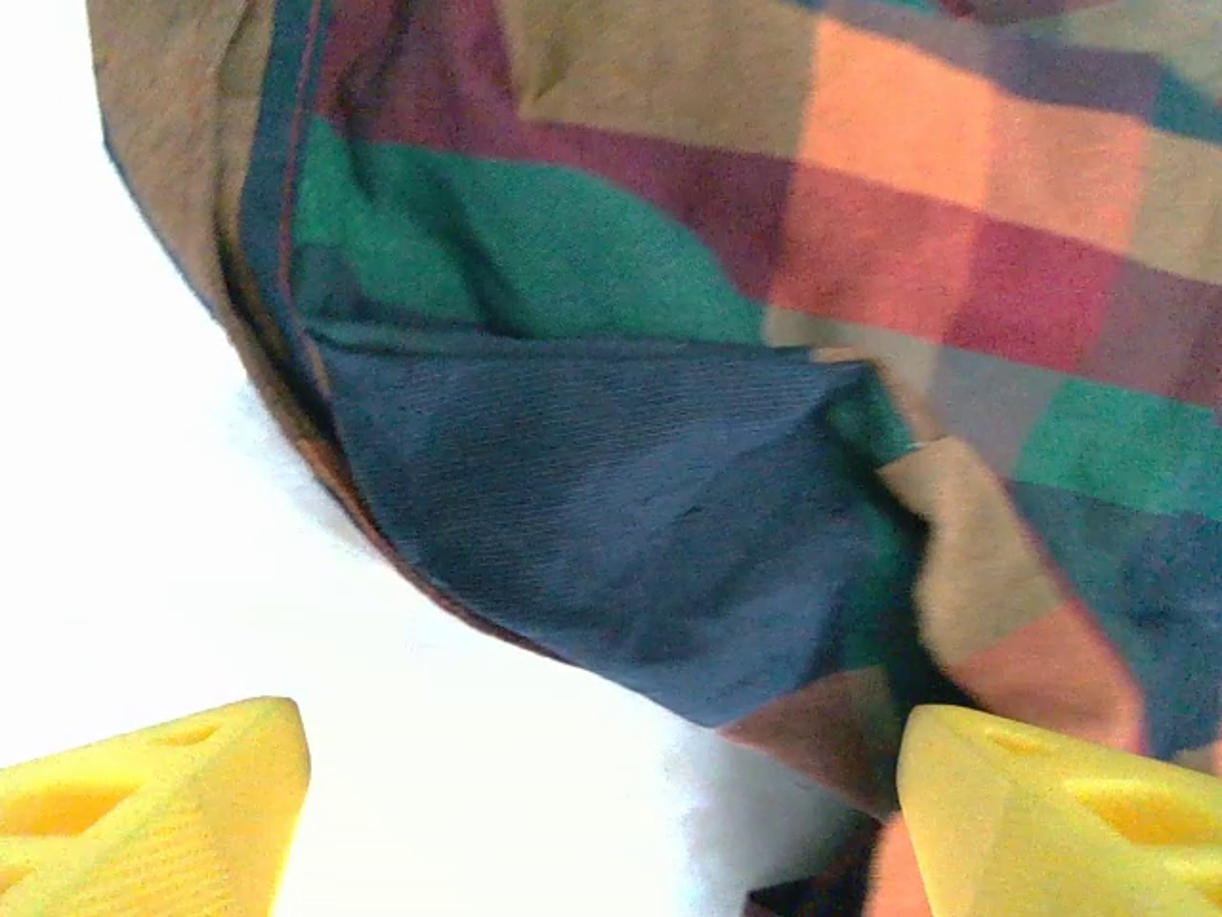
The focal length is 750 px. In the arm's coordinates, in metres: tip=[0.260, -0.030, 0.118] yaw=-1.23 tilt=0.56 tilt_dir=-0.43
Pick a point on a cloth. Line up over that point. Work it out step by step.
Cloth: pixel (833, 239)
Going straight down, the gripper lands at: (433, 572)
Gap right in the picture ~ 0.090 m
Gap up in the picture ~ 0.085 m
Picture right, in the arm's axes = (cos(yaw), sin(yaw)) = (cos(-1.23), sin(-1.23)) = (0.334, -0.942)
Picture up, in the arm's axes = (-sin(yaw), cos(yaw)) = (0.942, 0.334)
Move = gap right * picture right + gap up * picture up = 0.090 * (0.334, -0.942) + 0.085 * (0.942, 0.334) = (0.110, -0.056) m
Goal = tip + move = (0.260, -0.030) + (0.110, -0.056) = (0.370, -0.086) m
Distance to move = sqrt(0.110**2 + (-0.056)**2) = 0.123 m
Lined up before the move (within 0.02 m)? 0.123 >= 0.02, so no
